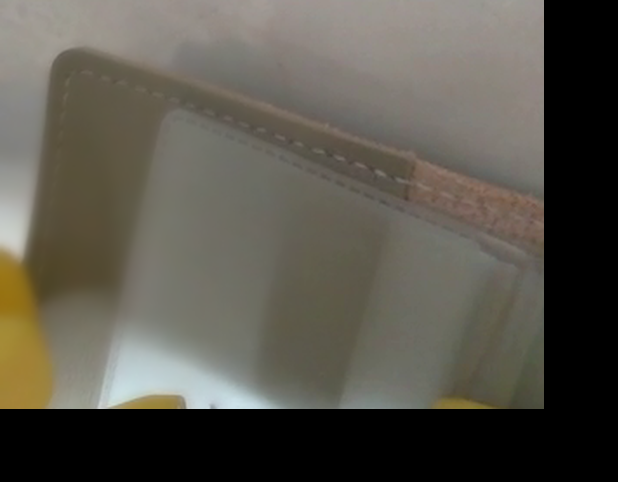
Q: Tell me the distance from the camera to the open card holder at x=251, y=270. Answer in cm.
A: 10.5 cm
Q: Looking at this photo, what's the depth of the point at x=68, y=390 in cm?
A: 13.1 cm
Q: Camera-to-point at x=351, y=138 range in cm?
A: 9.4 cm
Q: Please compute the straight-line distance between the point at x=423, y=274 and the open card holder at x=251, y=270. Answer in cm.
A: 2.7 cm
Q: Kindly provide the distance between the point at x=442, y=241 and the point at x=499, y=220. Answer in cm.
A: 0.8 cm
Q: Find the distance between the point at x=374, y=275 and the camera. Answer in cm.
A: 9.6 cm
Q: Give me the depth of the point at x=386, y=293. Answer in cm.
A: 9.5 cm
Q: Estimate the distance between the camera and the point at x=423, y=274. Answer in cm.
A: 9.2 cm
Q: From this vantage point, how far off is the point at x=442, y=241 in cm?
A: 9.0 cm
